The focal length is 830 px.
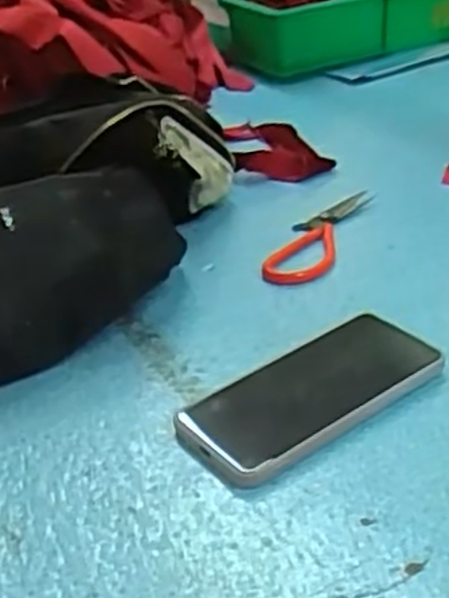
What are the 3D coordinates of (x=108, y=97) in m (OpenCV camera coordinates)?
(-0.088, -0.154, 0.682)

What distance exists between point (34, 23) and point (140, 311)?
1.330 feet

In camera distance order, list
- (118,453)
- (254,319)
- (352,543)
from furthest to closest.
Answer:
1. (254,319)
2. (118,453)
3. (352,543)

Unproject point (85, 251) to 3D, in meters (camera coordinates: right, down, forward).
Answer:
(-0.087, -0.028, 0.548)

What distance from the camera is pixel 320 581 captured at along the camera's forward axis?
39.0 cm

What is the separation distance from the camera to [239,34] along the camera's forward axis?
107.7cm

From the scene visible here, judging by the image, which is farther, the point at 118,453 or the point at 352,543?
the point at 118,453

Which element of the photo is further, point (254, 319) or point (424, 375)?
point (254, 319)

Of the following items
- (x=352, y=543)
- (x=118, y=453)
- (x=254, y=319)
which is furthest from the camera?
(x=254, y=319)

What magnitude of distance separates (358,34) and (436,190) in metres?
0.378

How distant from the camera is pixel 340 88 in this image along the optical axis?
1.011m

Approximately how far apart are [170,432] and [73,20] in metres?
0.535

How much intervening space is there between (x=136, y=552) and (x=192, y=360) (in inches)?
6.58

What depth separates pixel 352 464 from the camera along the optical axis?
1.503 ft

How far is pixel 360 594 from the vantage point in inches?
15.00

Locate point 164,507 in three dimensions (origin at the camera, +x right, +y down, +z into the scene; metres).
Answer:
(-0.032, 0.113, 0.447)

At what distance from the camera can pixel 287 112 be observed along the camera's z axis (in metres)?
0.940

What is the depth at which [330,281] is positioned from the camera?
63.3 centimetres

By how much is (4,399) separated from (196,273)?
189 millimetres

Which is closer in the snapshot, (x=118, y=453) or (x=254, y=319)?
(x=118, y=453)

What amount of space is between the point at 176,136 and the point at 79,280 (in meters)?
0.198

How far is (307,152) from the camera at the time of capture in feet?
2.678

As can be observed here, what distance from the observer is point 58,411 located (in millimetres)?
528
